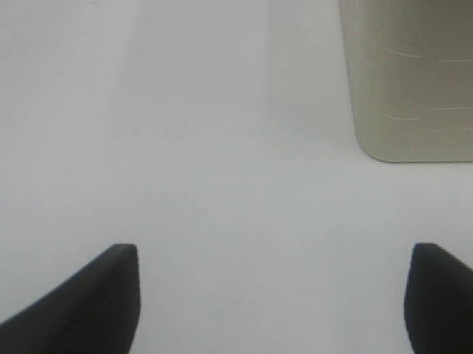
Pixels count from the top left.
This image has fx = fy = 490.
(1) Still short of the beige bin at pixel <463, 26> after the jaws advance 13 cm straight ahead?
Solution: Yes
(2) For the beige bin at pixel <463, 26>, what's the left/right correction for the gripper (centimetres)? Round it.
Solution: Right: 12 cm
